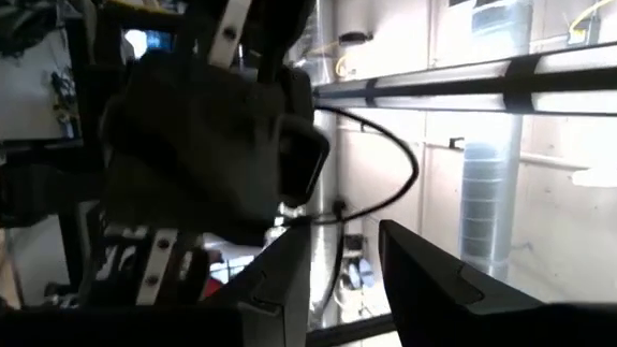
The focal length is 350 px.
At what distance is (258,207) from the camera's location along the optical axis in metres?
0.107

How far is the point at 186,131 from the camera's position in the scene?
0.420 ft

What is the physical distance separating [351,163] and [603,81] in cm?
330.7

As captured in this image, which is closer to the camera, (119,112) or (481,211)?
(119,112)

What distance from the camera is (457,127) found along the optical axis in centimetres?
255.1

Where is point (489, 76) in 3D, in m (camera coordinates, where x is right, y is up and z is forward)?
(0.710, 0.378, 1.338)

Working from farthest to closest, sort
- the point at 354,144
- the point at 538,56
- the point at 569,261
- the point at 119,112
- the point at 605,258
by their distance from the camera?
the point at 354,144, the point at 569,261, the point at 605,258, the point at 538,56, the point at 119,112

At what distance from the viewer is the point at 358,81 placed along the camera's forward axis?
2.589 m

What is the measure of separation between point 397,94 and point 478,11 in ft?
1.883

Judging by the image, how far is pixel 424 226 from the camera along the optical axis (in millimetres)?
3067

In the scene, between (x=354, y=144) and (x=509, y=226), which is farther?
(x=354, y=144)

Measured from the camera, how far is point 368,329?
75.0 centimetres

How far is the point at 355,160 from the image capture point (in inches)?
162.95

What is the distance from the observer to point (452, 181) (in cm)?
267.2

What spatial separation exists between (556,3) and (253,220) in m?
2.306

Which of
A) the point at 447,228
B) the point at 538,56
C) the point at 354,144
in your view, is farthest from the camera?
the point at 354,144

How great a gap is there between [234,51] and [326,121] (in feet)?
14.468

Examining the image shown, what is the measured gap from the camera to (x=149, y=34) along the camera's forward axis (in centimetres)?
94.5

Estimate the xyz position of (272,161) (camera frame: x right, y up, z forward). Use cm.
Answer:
(-1.4, 0.4, 13.5)

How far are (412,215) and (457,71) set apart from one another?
188.1cm

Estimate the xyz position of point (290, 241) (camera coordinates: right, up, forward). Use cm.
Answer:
(-0.4, -1.7, 8.7)

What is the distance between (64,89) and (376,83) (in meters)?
2.531

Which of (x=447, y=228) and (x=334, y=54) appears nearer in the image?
(x=447, y=228)
